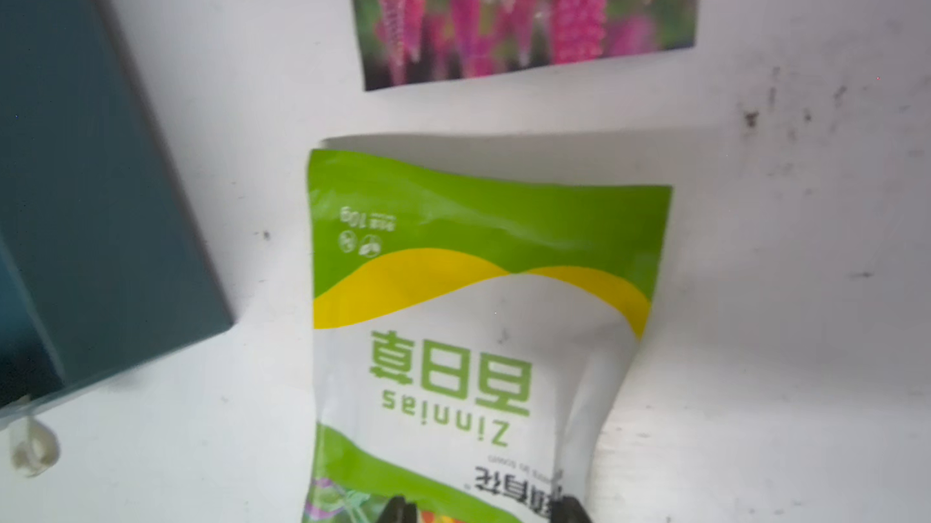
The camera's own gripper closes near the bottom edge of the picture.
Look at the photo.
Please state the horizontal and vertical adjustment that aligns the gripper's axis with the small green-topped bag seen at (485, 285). 0.3 centimeters right / 2.5 centimeters up
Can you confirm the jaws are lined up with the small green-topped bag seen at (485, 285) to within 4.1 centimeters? yes
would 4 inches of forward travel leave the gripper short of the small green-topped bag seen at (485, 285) no
